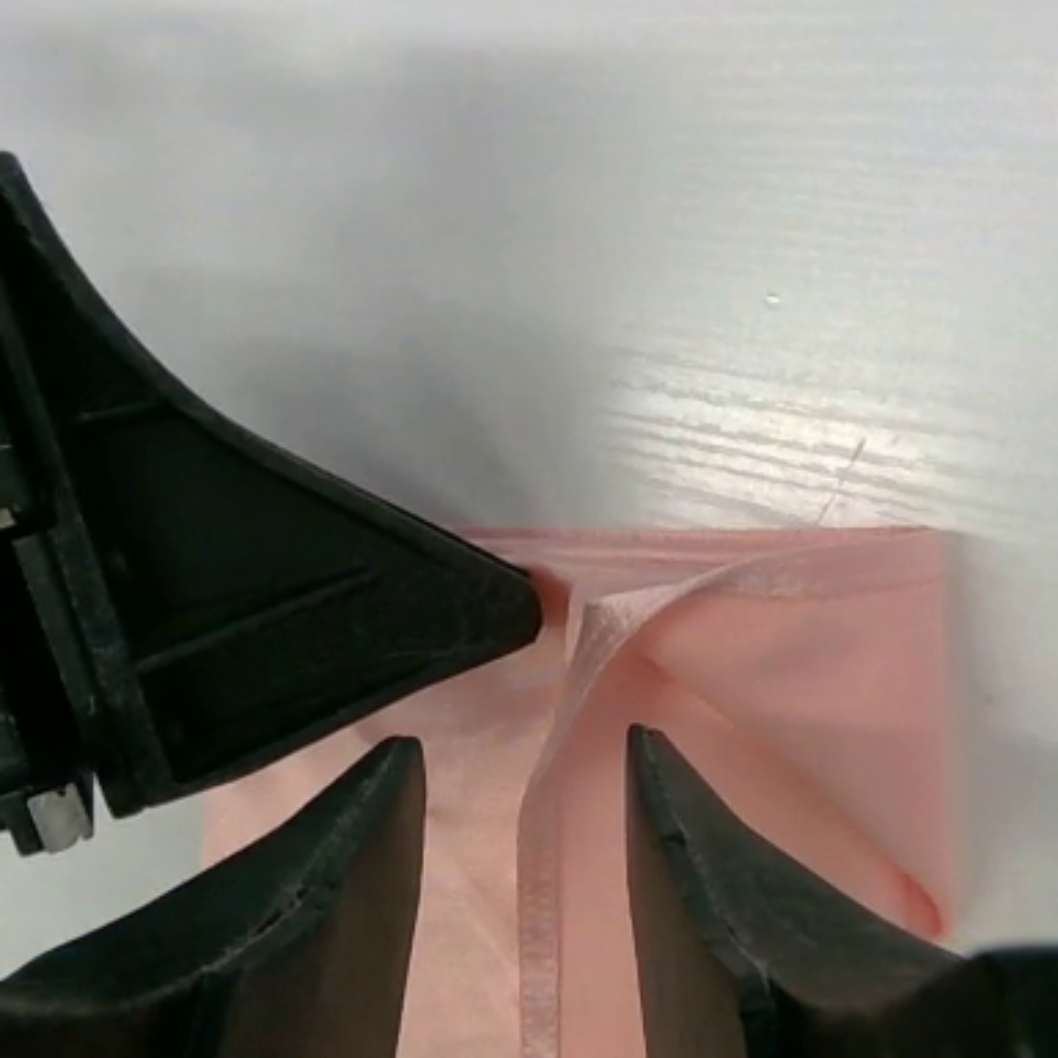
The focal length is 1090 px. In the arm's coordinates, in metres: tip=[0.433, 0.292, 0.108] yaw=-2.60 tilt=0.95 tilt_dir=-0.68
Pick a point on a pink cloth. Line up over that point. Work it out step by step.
Pink cloth: pixel (784, 652)
Spot straight below the gripper: (705, 711)
Offset right in the picture ≈ 0.017 m
Offset up in the picture ≈ 0.012 m
Picture right, in the arm's axes = (cos(yaw), sin(yaw)) = (cos(-2.60), sin(-2.60)) = (-0.857, -0.516)
Picture up, in the arm's axes = (-sin(yaw), cos(yaw)) = (0.516, -0.857)
Move = offset right × picture right + offset up × picture up = 0.017 × (-0.857, -0.516) + 0.012 × (0.516, -0.857) = (-0.008, -0.019) m
New position = tip + move = (0.433, 0.292) + (-0.008, -0.019) = (0.425, 0.273) m
Length of the move = √((-0.008)² + (-0.019)²) = 0.021 m
Lined up before moving (within 0.02 m)? 0.021 ≥ 0.02, so no
